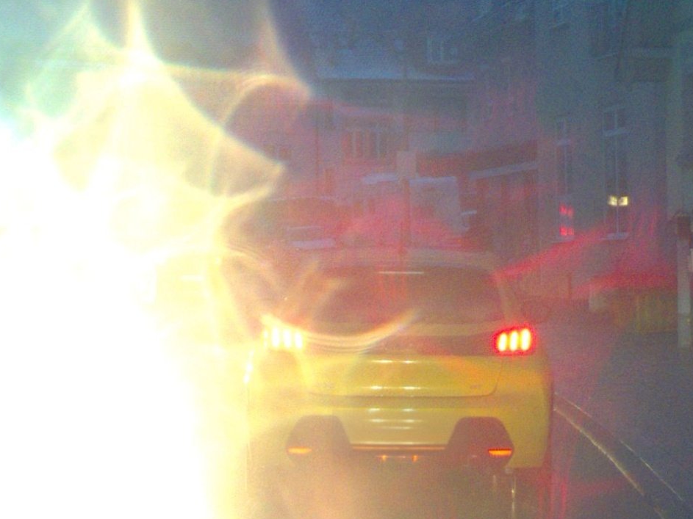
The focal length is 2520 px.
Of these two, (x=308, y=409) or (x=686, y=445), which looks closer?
(x=308, y=409)

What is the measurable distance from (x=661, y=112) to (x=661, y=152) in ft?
2.34

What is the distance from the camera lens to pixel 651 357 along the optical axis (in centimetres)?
2776

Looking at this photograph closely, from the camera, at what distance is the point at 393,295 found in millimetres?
13173

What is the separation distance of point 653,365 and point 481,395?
13.8m

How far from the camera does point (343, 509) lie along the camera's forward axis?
13029 mm

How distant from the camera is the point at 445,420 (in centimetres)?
1304

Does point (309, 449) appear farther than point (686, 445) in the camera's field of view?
No

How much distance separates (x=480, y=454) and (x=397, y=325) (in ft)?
2.60

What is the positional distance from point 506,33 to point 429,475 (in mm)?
58052

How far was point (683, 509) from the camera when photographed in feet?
44.2

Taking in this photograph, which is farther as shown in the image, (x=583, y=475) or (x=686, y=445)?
(x=686, y=445)

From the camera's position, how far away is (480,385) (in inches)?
515

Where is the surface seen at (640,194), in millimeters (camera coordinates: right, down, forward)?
(5371, -1175, 45854)

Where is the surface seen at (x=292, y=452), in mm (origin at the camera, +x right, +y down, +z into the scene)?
(-282, 998, 13119)

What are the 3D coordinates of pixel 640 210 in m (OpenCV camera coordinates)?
(5.38, -0.89, 45.89)

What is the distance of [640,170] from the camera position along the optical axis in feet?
150

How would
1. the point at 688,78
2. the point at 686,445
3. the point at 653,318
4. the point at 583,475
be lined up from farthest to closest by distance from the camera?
the point at 688,78, the point at 653,318, the point at 686,445, the point at 583,475

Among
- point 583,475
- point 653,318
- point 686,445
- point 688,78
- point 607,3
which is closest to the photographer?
point 583,475

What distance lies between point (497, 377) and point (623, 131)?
34094mm

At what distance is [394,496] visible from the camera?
42.6 ft

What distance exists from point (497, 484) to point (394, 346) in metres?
0.89

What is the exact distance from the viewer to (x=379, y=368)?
42.9 feet
